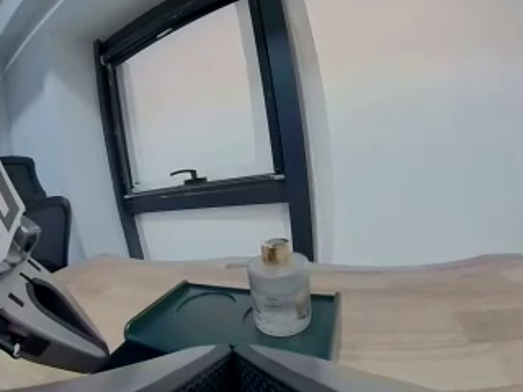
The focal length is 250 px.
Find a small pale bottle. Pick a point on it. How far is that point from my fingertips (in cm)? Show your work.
Where the fingertips would meet: pixel (224, 335), depth ≈ 10.7 cm
Small pale bottle: pixel (280, 280), depth ≈ 23.2 cm
Ahead = object depth − fingertip depth = 23.2 − 10.7 = 12.5 cm
Right of the fingertips ≈ 4.6 cm
Down from the fingertips ≈ 0.5 cm
Distance = √(ahead² + right² + down²) = √(12.5² + 4.6² + 0.5²) = 13.3 cm
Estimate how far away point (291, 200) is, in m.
0.809
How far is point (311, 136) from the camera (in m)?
0.804
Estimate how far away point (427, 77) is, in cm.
60.2
